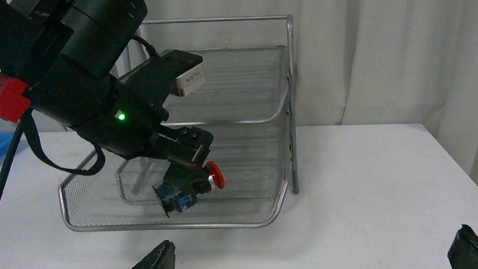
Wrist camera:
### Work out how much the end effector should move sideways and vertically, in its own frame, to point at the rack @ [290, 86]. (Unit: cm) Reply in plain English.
Aligning the claw with the rack @ [290, 86] in the tool frame takes 1.7 centimeters right and 7.4 centimeters down.

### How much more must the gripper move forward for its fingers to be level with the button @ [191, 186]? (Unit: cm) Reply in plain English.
The fingertips would draw even with the button @ [191, 186] after a forward move of 23.0 centimeters.

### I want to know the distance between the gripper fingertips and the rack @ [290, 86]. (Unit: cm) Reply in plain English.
The rack @ [290, 86] lies roughly 40.9 centimeters from the fingertips.

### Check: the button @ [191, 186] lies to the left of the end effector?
yes

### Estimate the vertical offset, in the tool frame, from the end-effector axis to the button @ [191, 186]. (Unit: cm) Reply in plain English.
The TCP, moving up or down in gripper coordinates to center on the button @ [191, 186], needs to go 13.2 centimeters down.

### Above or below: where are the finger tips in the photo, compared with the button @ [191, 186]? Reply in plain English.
The finger tips appear below the button @ [191, 186] in the photo.

